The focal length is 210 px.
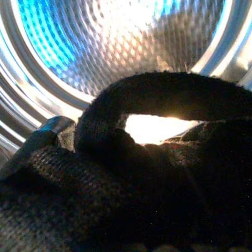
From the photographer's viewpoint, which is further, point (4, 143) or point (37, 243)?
point (4, 143)

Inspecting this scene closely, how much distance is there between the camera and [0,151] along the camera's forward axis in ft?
1.223

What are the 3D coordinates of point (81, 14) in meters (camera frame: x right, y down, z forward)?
(-0.071, -0.178, 0.331)

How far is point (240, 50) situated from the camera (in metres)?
0.304

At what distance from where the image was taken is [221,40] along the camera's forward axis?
313 mm

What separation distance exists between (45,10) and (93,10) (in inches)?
3.14

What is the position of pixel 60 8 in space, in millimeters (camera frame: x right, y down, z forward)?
(-104, -188, 331)

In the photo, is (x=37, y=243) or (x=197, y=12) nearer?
(x=37, y=243)

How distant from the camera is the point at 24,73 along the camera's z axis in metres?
0.378

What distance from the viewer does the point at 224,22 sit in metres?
0.304

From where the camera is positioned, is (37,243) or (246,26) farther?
(246,26)

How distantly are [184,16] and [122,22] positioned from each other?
0.299 feet

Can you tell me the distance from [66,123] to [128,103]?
4.2 centimetres

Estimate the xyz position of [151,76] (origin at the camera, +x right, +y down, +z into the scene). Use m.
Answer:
(0.007, -0.014, 0.061)

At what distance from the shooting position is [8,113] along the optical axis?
15.04 inches

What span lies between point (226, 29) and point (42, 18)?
28.3 cm

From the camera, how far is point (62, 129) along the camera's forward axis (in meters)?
0.088

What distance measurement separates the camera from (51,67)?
14.70 inches

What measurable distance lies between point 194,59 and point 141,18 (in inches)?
4.08

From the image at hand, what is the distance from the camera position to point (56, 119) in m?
0.098

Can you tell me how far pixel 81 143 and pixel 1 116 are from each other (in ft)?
1.249
